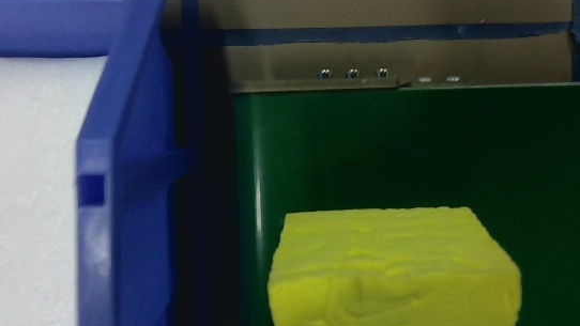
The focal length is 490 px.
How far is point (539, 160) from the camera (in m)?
0.260
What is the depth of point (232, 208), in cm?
31.9
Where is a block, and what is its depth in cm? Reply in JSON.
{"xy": [396, 303], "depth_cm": 12.6}
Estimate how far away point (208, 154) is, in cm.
31.8
